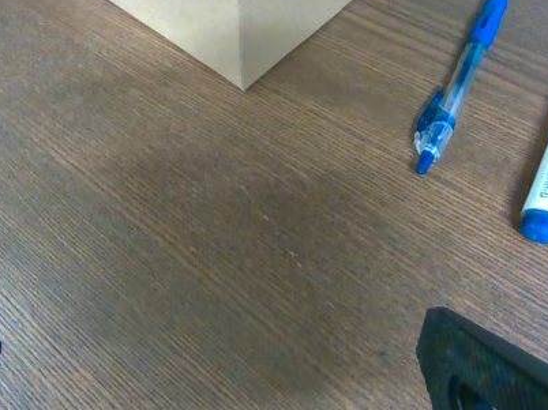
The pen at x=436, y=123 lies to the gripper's right.
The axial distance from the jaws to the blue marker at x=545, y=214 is 8.2 cm.
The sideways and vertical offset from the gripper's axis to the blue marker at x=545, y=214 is 13.6 cm right and 2.2 cm down.
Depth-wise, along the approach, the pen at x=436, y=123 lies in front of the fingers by 13.1 cm.
